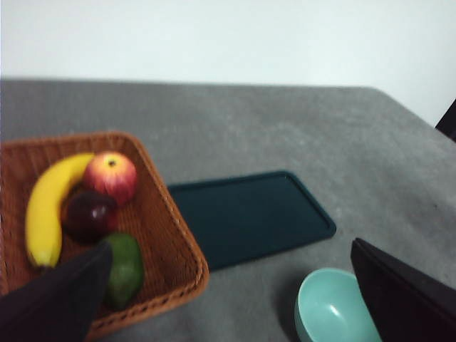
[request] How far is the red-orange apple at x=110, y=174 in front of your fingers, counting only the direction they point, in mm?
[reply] 281
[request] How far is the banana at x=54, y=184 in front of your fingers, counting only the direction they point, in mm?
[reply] 271
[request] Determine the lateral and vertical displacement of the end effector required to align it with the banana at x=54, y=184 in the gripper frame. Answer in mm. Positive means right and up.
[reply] -225, -88
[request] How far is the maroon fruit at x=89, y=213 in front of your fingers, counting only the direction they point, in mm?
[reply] 228
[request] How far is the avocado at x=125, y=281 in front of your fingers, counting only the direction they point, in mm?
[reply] 169
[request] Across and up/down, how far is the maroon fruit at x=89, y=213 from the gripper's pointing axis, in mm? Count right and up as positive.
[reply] -167, -105
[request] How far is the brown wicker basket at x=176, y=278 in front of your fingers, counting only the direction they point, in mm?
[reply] 211
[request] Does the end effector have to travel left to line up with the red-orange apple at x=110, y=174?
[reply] yes
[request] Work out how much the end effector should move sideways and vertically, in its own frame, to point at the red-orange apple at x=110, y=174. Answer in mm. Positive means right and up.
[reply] -158, -78
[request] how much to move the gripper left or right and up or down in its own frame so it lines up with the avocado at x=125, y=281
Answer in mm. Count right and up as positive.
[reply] -112, -152
